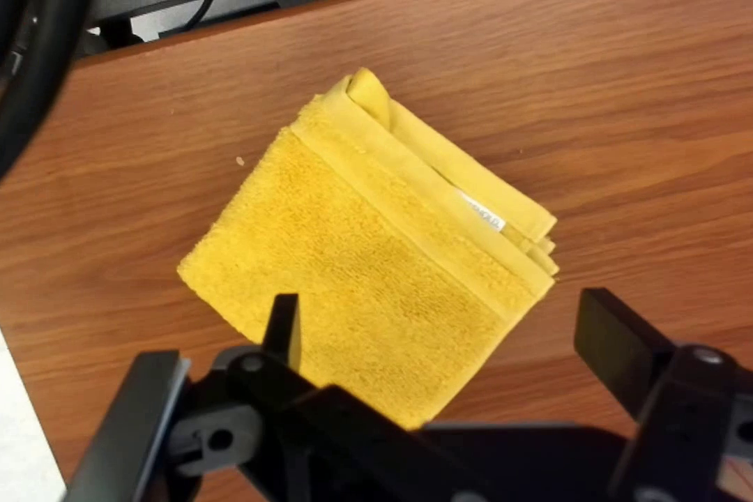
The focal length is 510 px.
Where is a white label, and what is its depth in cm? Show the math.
Location: (489, 217)
Opposite edges: (464, 193), (502, 227)
Span in the image = sqrt((502 - 464)^2 + (227 - 193)^2) = 51 px
True span: about 2.9 cm
Distance from the camera = focal length * true span / span in the image = 510 * 2.9 / 51 = 29.0 cm
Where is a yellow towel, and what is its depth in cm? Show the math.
Location: (368, 211)
Opposite edges: (258, 165), (492, 349)
Span in the image = sqrt((492 - 258)^2 + (349 - 165)^2) = 298 px
True span: about 17.0 cm
Distance from the camera = focal length * true span / span in the image = 510 * 17.0 / 298 = 29.1 cm
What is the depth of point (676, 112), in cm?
30.2
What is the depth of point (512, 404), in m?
0.354
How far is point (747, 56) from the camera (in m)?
0.293
